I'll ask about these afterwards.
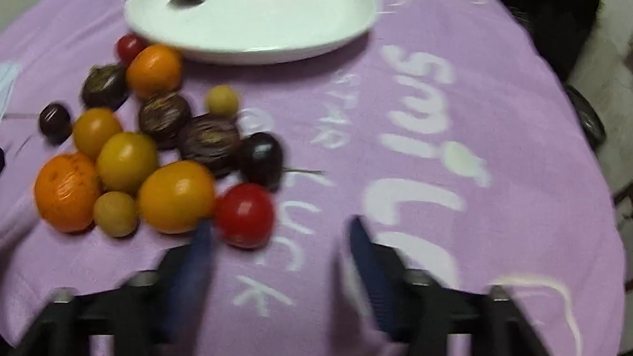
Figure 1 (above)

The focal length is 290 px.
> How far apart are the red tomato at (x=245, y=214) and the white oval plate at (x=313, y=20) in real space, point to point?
Roughly 21.8 centimetres
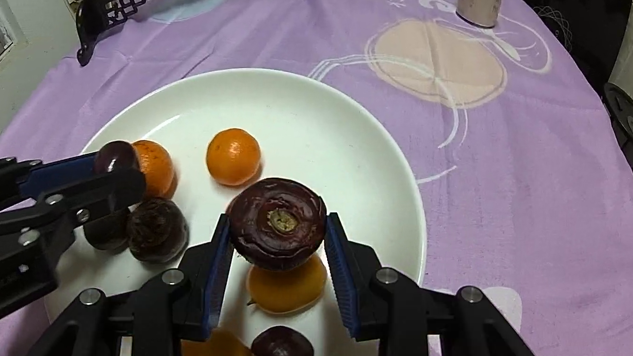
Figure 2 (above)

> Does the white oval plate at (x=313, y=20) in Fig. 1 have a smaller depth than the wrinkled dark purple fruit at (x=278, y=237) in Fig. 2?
No
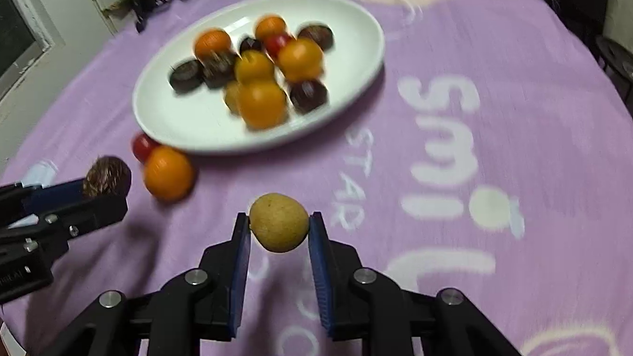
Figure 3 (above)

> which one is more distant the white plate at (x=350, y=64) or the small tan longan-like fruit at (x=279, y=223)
The white plate
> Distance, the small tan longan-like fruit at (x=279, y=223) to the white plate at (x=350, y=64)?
Roughly 19.1 centimetres
